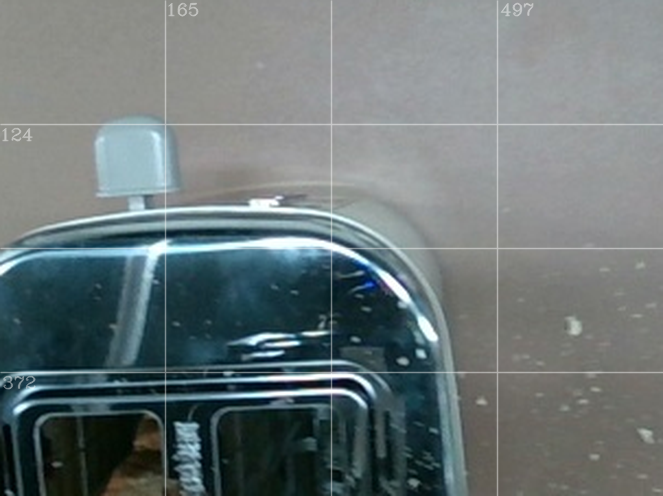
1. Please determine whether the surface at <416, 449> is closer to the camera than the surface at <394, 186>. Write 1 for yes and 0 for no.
1
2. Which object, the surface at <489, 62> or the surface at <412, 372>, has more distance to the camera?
Farther: the surface at <489, 62>
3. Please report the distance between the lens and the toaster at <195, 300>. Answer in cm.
It's roughly 23.5cm from the lens.
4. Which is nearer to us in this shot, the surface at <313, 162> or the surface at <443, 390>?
I'd say the surface at <443, 390>.
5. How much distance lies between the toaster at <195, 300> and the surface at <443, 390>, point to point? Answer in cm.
It's about 7.2cm.
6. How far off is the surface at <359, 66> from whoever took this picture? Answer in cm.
The surface at <359, 66> sits about 40.7cm away.
